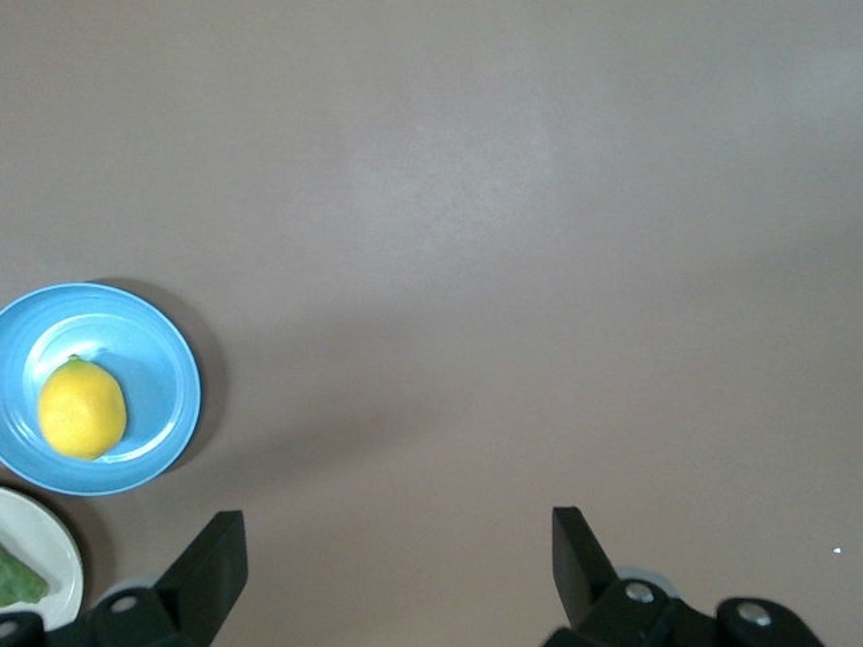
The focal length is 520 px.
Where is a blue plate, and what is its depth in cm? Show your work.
Pixel: (95, 322)
Edge pixels: (100, 285), (100, 494)
Span in the image = 494 - 285 = 209 px
Real span ≈ 19.6 cm
Distance = focal length · real span / span in the image = 520 · 19.6 / 209 = 48.8 cm
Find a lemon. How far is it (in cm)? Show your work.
Pixel: (82, 407)
Edge pixels: (49, 378), (114, 444)
Span in the image = √((114 - 49)² + (444 - 378)²) = 93 px
Real span ≈ 7.7 cm
Distance = focal length · real span / span in the image = 520 · 7.7 / 93 = 43.1 cm
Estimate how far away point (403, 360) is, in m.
0.523
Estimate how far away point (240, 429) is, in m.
0.515
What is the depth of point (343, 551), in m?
0.543
